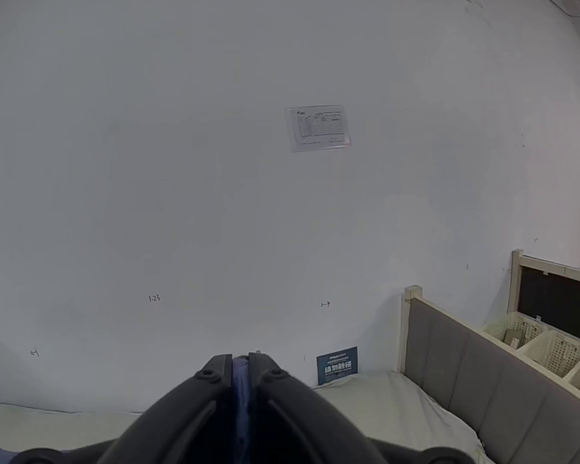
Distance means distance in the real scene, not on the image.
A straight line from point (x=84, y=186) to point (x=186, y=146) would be 401 mm long.
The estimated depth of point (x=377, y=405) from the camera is 830 mm.
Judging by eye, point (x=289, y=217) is 963 mm from the camera.
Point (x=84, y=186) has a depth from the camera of 791 mm.
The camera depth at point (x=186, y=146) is 865 mm.
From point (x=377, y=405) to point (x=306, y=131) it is 984 mm.
